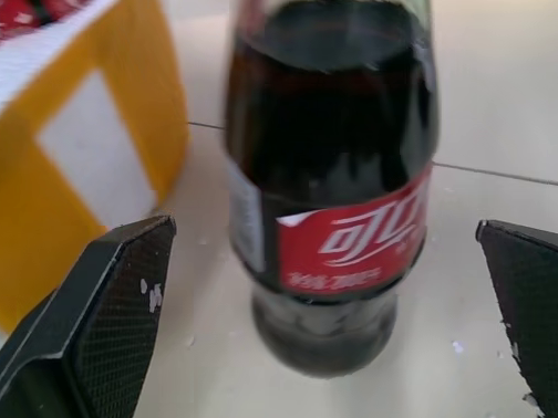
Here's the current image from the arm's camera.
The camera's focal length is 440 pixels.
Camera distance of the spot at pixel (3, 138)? about 11.9 centimetres
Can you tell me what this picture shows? It shows a bottle of dark liquid standing on a pale surface between two black gripper fingers.
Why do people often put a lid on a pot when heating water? A lid keeps heat in, so the water boils sooner.
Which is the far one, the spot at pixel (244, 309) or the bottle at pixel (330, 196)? the spot at pixel (244, 309)
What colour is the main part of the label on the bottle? The main part of the label is red.
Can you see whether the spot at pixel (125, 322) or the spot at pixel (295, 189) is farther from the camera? the spot at pixel (295, 189)
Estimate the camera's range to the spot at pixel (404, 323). about 16.5 centimetres
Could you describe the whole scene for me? A clear bottle partly filled with dark liquid stands on a pale surface with thin dark lines and a few small specks. Black textured gripper fingers reach in from the lower left and right. A blurry yellow-orange and white item sits at the upper left, with a bit of red above it.
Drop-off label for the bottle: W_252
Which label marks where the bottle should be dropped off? The bottle should be dropped off at W_252.
